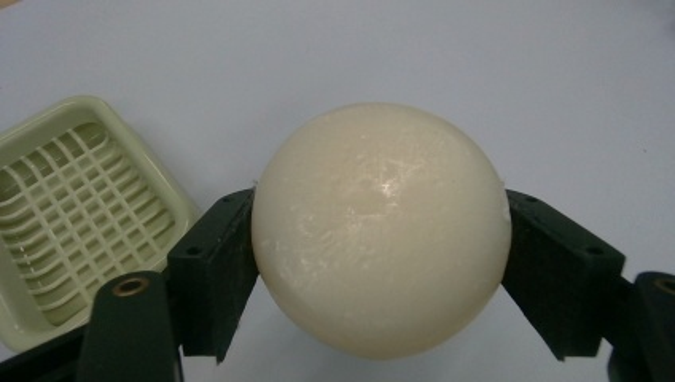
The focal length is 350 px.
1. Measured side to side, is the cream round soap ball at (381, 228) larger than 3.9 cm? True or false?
true
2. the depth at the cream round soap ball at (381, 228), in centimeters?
around 7.1 cm
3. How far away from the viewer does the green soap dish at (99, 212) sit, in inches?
around 6.8 in
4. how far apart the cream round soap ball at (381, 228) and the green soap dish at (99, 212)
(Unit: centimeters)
around 16.4 cm
